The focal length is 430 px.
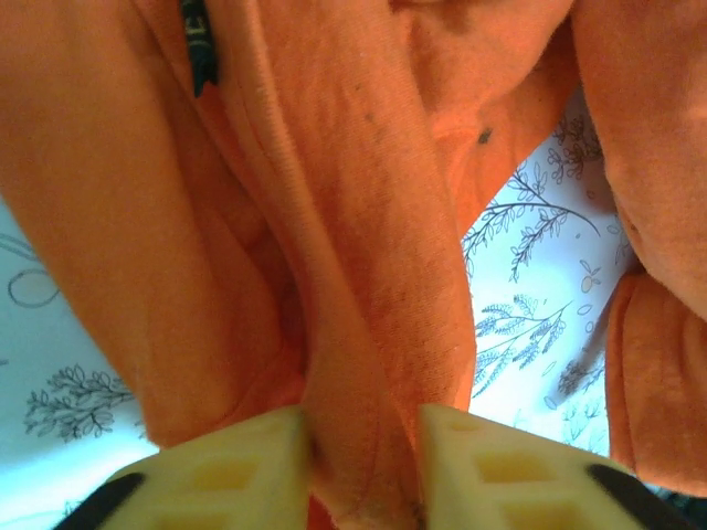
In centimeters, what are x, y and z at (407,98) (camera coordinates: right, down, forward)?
(1.0, -3.5, 8.9)

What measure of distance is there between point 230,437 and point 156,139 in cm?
5.9

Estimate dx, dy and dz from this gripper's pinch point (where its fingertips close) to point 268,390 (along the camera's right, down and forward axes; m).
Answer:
(-0.023, -0.005, 0.007)

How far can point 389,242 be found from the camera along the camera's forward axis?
0.092 metres

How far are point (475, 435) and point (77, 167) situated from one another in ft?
0.286

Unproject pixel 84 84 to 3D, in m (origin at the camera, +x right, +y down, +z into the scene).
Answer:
(-0.050, -0.034, 0.079)

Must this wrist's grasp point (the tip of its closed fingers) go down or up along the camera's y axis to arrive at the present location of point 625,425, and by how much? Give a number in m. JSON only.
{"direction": "down", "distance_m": 0.038}

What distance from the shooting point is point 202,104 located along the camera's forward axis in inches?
3.55

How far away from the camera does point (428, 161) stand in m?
0.092

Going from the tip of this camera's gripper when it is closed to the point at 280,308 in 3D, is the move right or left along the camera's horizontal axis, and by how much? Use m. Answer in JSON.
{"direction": "left", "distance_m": 0.021}

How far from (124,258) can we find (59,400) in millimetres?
37

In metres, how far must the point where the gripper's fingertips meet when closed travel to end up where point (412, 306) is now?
0.027

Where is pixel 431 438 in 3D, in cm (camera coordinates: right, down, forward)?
(1.3, 3.1, 7.6)

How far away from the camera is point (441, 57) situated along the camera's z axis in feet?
0.353

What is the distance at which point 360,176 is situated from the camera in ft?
0.292

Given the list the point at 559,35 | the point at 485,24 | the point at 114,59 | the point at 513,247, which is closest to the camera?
the point at 114,59

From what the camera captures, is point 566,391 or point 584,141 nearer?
point 584,141

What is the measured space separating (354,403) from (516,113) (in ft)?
0.379

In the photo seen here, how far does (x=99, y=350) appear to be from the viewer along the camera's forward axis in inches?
3.75

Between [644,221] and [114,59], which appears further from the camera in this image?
[644,221]

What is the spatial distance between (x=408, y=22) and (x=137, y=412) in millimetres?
116

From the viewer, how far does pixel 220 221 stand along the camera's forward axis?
0.097 metres

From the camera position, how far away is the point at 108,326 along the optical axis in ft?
0.290

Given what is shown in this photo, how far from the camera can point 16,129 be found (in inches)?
3.04

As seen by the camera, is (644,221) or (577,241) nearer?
(644,221)

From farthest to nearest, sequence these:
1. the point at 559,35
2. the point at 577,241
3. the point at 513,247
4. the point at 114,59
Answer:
1. the point at 577,241
2. the point at 513,247
3. the point at 559,35
4. the point at 114,59

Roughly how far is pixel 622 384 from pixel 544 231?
0.085 meters
